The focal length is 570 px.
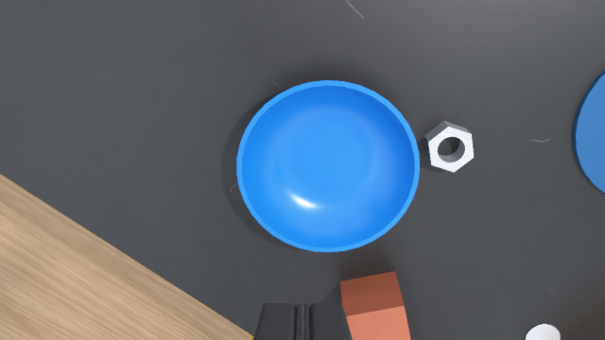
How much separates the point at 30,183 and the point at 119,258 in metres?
0.80

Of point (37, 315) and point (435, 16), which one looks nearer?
point (435, 16)

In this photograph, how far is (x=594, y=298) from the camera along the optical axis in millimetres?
394

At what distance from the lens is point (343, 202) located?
0.37 m

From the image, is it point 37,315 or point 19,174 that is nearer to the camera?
point 19,174

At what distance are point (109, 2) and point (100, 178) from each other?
0.11 metres

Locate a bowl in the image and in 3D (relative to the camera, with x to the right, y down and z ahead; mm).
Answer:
[328, 166], at (16, -2, 360)

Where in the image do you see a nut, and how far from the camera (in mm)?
(452, 159), 353 mm

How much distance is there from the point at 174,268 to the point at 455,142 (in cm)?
20.5

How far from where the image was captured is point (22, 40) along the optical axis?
341 mm

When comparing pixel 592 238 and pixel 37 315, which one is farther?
pixel 37 315

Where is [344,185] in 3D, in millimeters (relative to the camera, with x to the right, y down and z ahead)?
(27, 10, 364)

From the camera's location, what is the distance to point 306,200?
0.37 m

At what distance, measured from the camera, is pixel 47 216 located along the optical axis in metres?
1.10

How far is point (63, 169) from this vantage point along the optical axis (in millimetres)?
369

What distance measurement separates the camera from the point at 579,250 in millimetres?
382

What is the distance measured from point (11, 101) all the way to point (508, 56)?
30.3cm

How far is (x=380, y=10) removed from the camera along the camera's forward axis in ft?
1.09

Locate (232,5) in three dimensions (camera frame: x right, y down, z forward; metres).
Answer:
(-0.041, -0.096, 0.332)

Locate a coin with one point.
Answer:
[543, 332]
